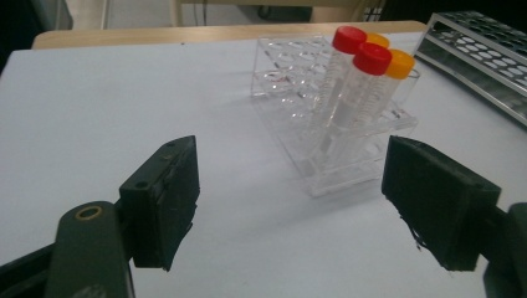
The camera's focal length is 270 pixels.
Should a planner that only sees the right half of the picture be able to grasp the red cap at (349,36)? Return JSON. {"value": "yes"}
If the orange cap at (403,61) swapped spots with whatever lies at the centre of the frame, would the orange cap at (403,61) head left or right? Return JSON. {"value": "left"}
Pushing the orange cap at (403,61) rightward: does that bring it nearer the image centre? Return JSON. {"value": "no"}
